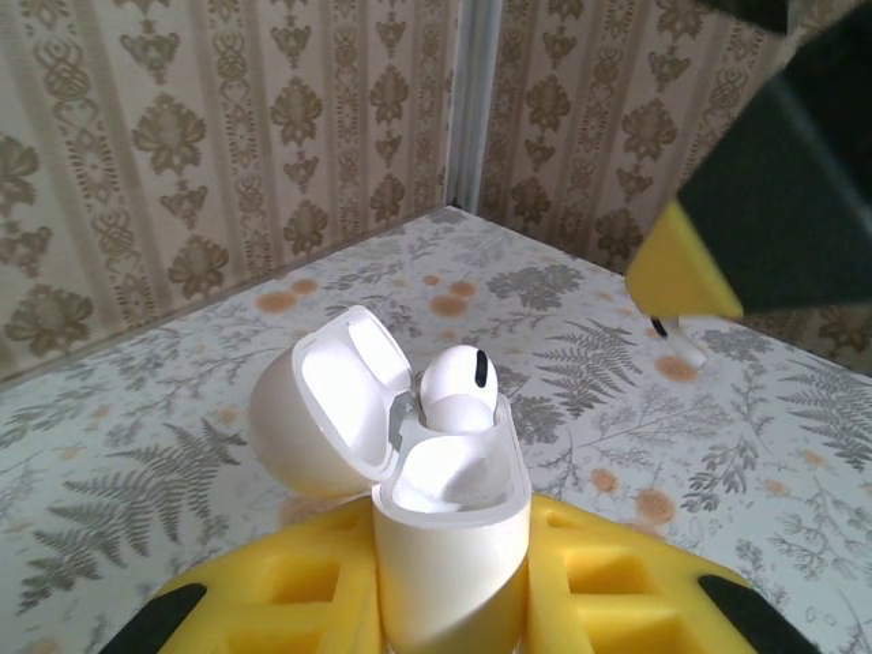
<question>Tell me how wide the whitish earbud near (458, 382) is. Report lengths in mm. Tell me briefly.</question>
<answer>About 14 millimeters across.</answer>
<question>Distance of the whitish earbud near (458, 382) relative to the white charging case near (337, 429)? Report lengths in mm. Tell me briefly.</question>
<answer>It comes to 33 millimeters.</answer>
